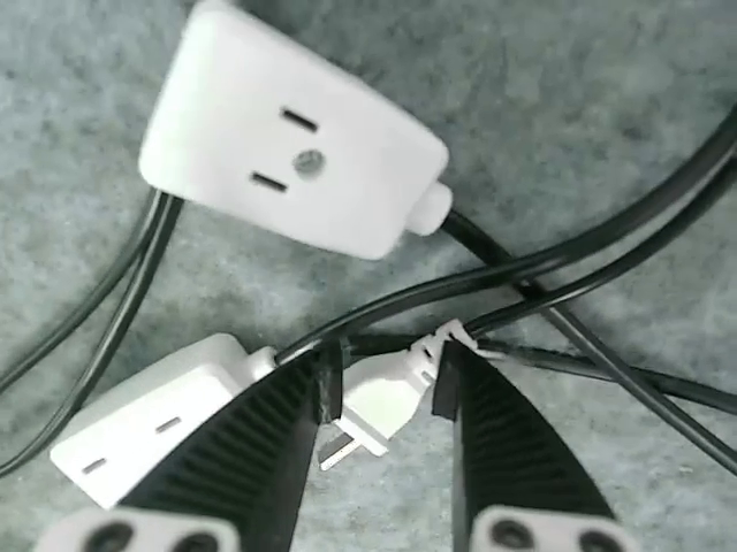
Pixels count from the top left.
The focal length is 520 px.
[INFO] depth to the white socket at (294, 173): 9 cm
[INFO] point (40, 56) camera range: 10 cm
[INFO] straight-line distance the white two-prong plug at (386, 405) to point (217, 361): 4 cm
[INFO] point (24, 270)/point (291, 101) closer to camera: point (291, 101)
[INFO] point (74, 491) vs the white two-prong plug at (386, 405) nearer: the white two-prong plug at (386, 405)
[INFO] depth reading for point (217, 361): 12 cm
